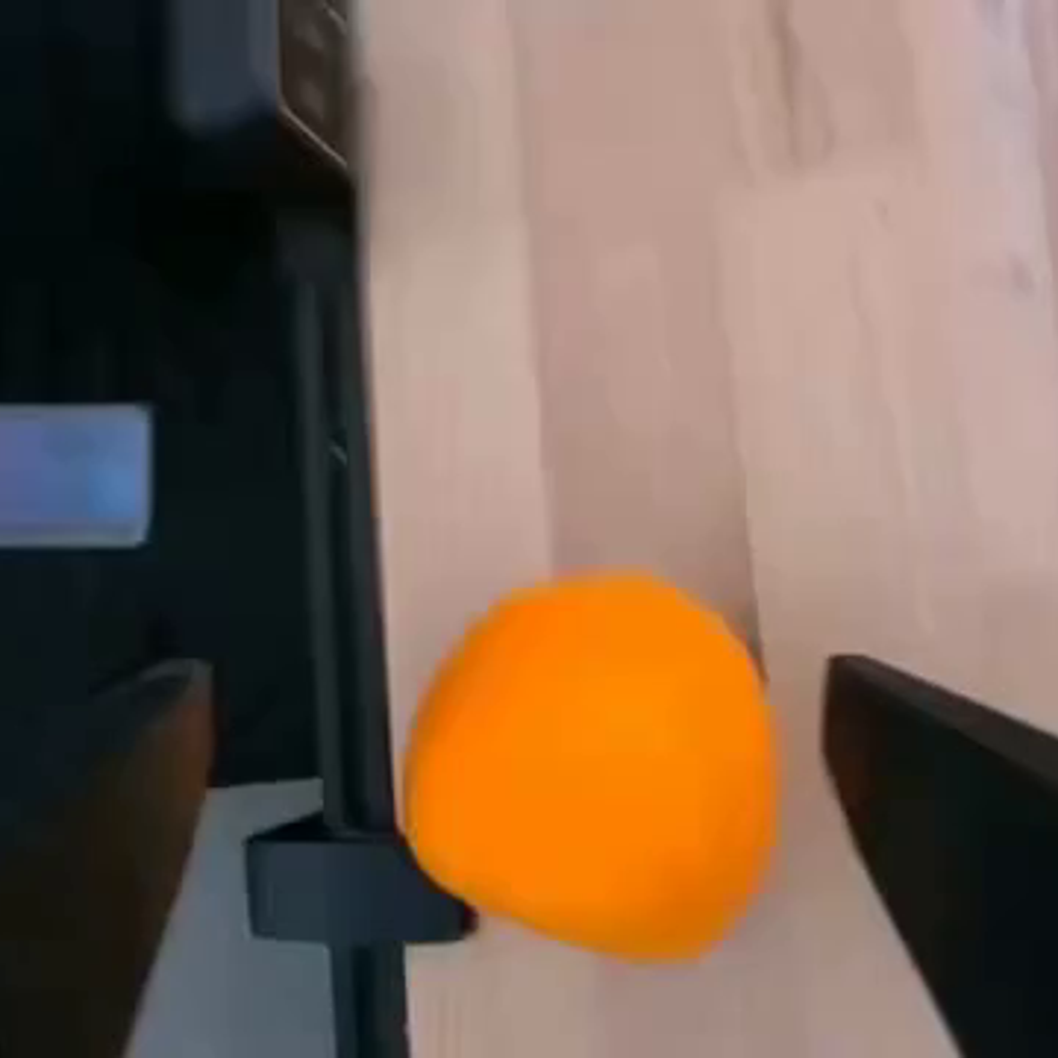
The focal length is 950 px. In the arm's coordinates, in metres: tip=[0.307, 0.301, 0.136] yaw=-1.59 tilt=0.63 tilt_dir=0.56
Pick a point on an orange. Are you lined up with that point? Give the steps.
Orange: at (595, 771)
Going straight down, the gripper lands at: (631, 692)
Gap right in the image ≈ -0.008 m
Gap up in the image ≈ -0.014 m
Image right, in the arm's axes = (cos(yaw), sin(yaw)) = (cos(-1.59), sin(-1.59)) = (-0.019, -1.000)
Image up, in the arm's axes = (-sin(yaw), cos(yaw)) = (1.000, -0.019)
Move = gap right · image right + gap up · image up = -0.008 · (-0.019, -1.000) + (-0.014) · (1.000, -0.019) = (-0.014, 0.008) m
Target = tip + move = (0.307, 0.301) + (-0.014, 0.008) = (0.293, 0.309) m
Distance to move = √((-0.014)² + 0.008²) = 0.016 m
Lined up (within 0.02 m)? 0.016 < 0.02, so yes
